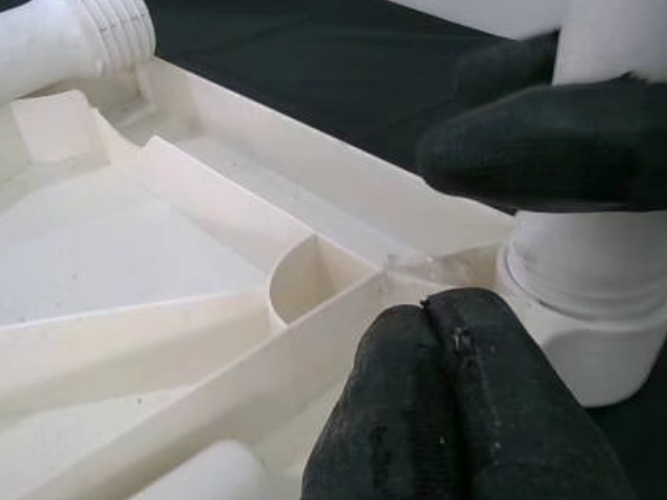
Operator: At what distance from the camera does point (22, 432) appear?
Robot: 19 centimeters
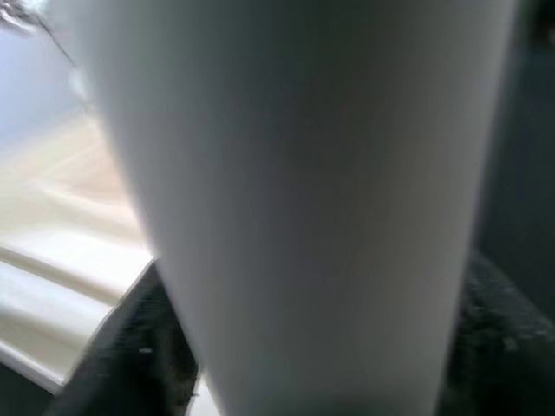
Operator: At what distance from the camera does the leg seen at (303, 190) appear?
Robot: 4 centimeters
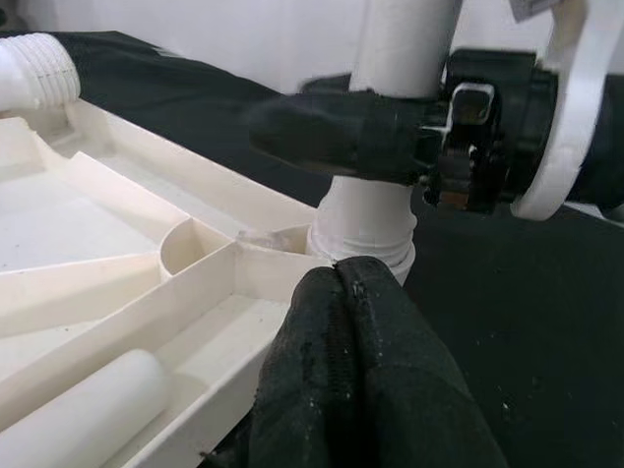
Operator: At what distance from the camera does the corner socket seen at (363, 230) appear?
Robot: 18 centimeters
